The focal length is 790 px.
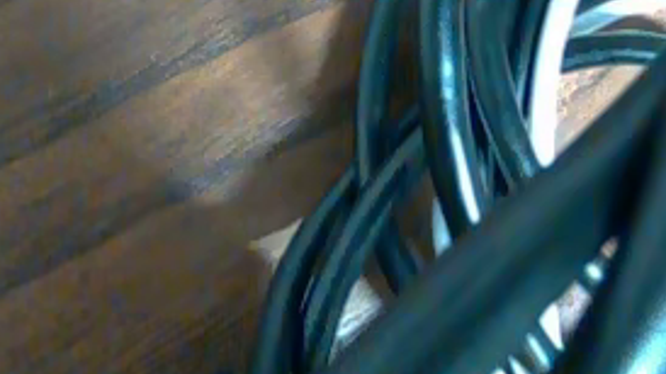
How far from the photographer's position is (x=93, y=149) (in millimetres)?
97

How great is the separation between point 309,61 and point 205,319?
0.120 feet

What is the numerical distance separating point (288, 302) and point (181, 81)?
0.031 m

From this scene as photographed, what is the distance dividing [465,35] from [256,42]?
27 millimetres

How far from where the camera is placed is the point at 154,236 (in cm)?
10.0

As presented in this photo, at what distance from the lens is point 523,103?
0.105 m

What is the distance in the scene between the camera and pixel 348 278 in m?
0.099

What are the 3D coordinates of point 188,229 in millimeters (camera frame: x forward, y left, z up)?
(101, 19, -5)

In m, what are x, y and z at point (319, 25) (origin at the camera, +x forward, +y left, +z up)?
(0.106, 0.002, 0.022)

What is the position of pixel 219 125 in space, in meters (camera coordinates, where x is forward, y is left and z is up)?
(0.102, 0.015, 0.008)

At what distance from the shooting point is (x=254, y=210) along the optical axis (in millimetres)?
103

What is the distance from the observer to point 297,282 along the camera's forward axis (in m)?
0.098

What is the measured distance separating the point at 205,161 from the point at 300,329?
2.4 centimetres

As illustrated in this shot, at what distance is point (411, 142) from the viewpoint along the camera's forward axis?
10.4cm

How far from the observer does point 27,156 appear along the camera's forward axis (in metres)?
0.095

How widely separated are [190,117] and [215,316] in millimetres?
26

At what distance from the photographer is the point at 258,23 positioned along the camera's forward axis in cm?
10.3

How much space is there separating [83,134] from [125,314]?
0.023m
